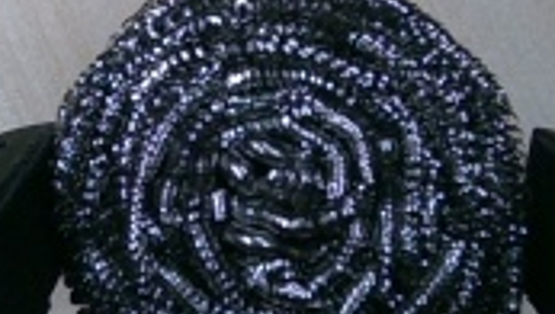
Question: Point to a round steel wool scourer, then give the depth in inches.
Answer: <287, 213>, 3.1in

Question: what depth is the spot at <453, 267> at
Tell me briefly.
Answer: About 3.2in from the camera.

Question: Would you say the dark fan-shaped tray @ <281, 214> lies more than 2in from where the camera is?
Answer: I'd need a view that shows the dark fan-shaped tray, and this one doesn't.

